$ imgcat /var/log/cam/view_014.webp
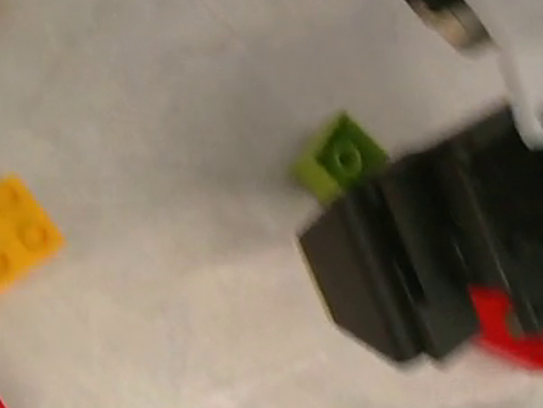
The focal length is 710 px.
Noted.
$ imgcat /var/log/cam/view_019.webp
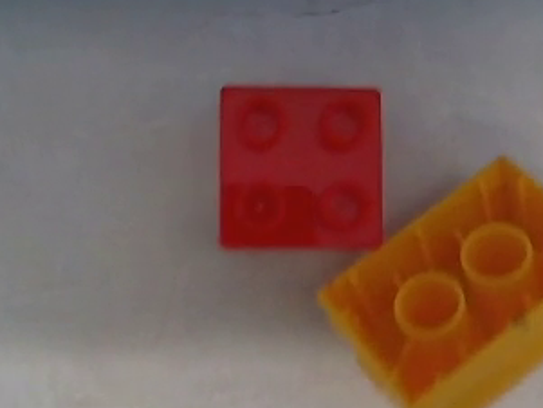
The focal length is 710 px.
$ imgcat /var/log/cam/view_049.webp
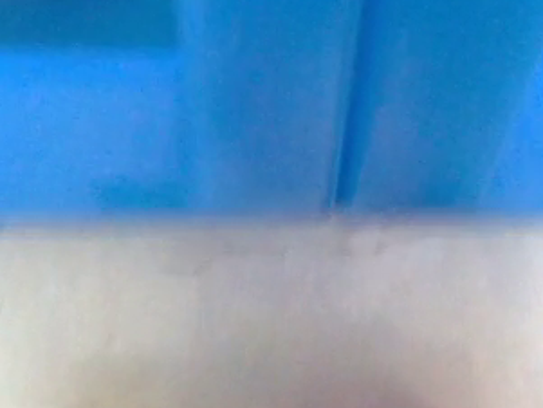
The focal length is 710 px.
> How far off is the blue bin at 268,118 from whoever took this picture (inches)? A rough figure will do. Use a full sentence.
The depth of the blue bin at 268,118 is 2 inches.
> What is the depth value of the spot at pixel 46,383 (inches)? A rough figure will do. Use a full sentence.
The picture puts the spot at pixel 46,383 at a depth of 5 inches.
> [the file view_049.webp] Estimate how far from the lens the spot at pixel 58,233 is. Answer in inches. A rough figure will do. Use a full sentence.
Seen from the camera, the spot at pixel 58,233 lies at a depth of 5 inches.
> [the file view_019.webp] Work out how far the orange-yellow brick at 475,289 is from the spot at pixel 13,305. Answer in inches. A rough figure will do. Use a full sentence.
The actual distance between the orange-yellow brick at 475,289 and the spot at pixel 13,305 is close to 4 inches.
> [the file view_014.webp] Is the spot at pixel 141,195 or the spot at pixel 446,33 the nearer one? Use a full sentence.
Between the spot at pixel 141,195 and the spot at pixel 446,33, the one more in the foreground is the spot at pixel 446,33.
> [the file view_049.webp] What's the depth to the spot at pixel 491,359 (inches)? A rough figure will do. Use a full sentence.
The spot at pixel 491,359 appears at a camera distance of 5 inches.
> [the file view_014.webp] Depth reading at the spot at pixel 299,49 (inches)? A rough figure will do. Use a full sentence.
From the lens, the spot at pixel 299,49 is about 13 inches away.
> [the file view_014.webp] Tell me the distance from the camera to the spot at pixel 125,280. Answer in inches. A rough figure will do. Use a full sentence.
Relative to the camera, the spot at pixel 125,280 sits at a depth of 11 inches.
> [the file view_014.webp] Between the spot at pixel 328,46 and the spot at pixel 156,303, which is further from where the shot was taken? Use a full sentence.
Between the spot at pixel 156,303 and the spot at pixel 328,46, the greater distance from the camera belongs to the spot at pixel 328,46.
